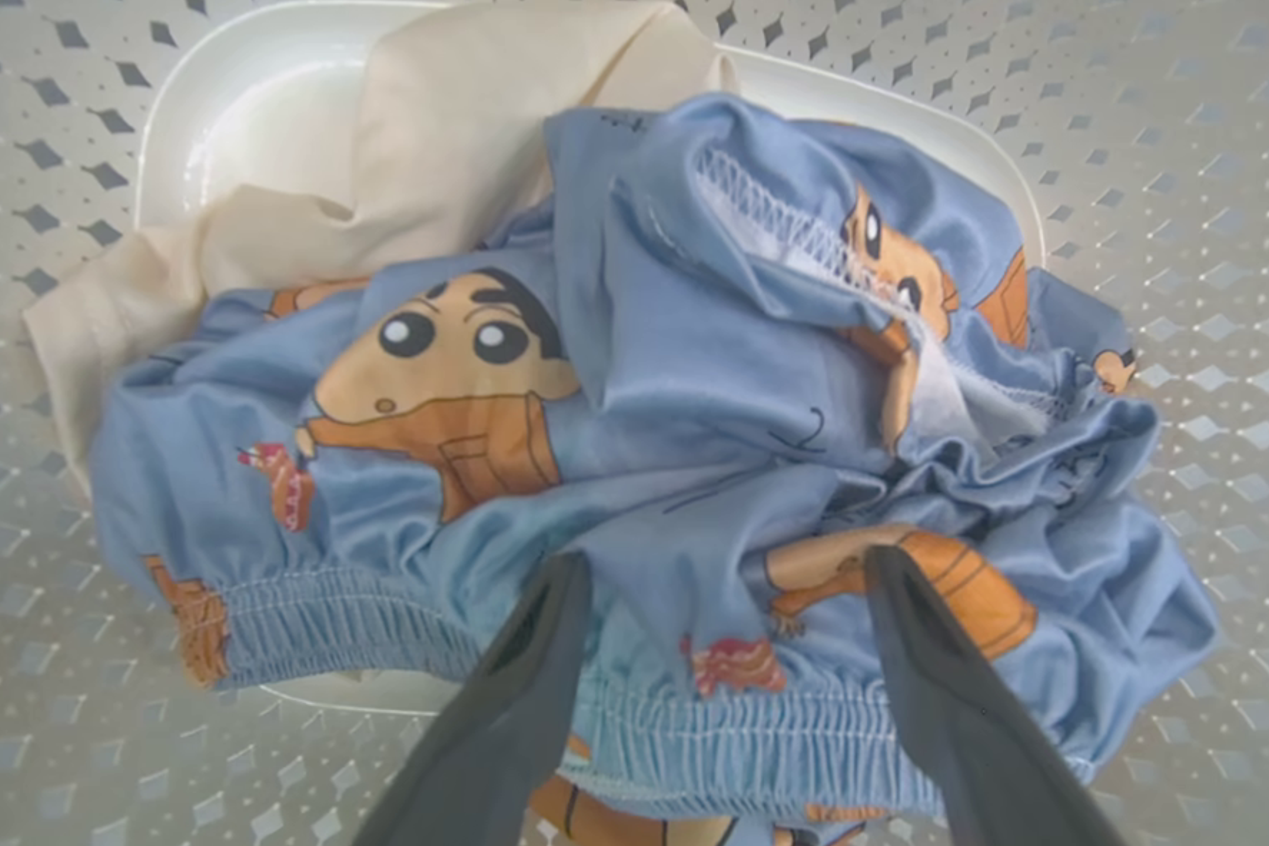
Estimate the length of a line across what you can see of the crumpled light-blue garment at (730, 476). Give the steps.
Actual size ≈ 20.3 cm
Edge pixels: (184, 658), (1131, 344)
Size in pixels = √((1131 - 184)² + (658 - 344)²) = 998 px
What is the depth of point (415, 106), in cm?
11.6
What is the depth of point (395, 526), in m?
0.11
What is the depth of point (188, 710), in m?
0.14
